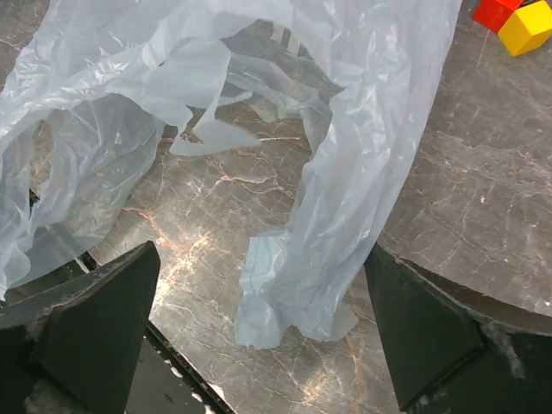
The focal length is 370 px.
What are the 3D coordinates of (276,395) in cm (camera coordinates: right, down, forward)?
(0.0, 12.2, 23.9)

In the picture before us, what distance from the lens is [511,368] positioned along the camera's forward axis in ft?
0.21

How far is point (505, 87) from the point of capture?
298 millimetres

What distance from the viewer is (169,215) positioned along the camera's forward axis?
273mm

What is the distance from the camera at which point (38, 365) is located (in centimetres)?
7.0

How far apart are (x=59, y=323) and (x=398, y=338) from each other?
0.09 meters

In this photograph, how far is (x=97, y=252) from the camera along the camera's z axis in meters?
0.27

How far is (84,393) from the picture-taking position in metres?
0.09

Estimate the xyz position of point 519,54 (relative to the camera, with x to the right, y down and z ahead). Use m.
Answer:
(0.197, -0.123, 0.306)

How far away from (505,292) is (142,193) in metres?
0.27

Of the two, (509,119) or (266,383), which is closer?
(266,383)

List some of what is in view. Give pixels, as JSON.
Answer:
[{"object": "bag", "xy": [349, 172]}]

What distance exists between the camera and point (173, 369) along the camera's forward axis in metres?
0.24

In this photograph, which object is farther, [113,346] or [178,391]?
[178,391]

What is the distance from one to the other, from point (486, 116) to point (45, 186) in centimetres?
33.6

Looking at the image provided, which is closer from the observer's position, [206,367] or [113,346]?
[113,346]

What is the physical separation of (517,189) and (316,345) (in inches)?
7.24

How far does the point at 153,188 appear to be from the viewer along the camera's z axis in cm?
27.9
